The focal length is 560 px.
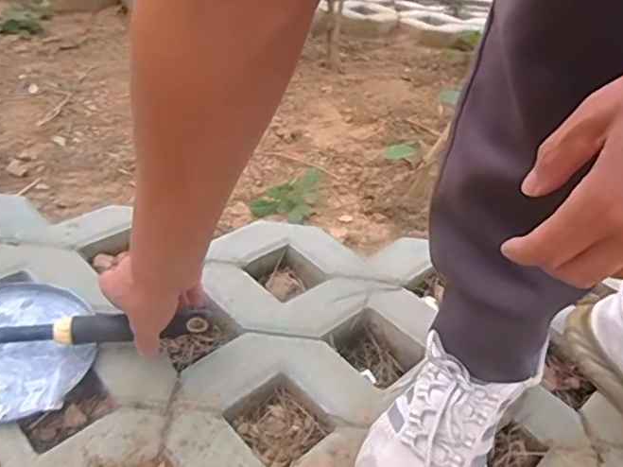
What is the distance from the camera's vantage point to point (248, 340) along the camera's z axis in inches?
22.66

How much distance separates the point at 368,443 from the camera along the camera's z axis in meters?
0.46

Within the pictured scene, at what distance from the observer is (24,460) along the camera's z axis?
448mm

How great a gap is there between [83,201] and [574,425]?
70.1 cm

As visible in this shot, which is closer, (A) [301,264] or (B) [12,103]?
(A) [301,264]

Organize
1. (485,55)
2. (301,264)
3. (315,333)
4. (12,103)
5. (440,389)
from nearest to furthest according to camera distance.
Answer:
(485,55)
(440,389)
(315,333)
(301,264)
(12,103)

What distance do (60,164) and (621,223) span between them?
2.858 ft

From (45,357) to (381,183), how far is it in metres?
0.62

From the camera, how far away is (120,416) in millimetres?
490

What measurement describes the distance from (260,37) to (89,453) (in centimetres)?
37.9

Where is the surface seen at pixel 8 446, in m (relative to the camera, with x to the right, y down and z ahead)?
(-0.254, 0.178, 0.453)

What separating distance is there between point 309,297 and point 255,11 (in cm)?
42.2

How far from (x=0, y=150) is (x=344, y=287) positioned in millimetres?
648

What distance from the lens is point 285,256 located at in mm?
715

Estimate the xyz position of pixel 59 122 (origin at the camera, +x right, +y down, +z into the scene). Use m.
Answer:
(-0.471, -0.207, 1.015)

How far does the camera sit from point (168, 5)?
25.3 centimetres

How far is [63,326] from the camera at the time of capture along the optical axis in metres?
0.51

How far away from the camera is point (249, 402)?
0.53 m

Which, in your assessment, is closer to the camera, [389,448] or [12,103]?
[389,448]

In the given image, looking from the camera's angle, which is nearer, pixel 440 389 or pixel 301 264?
pixel 440 389

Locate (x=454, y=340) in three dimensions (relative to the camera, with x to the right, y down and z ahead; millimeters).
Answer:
(113, 85, 451)

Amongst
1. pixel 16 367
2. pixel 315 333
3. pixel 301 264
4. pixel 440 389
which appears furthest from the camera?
pixel 301 264

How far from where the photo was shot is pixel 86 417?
0.50 meters
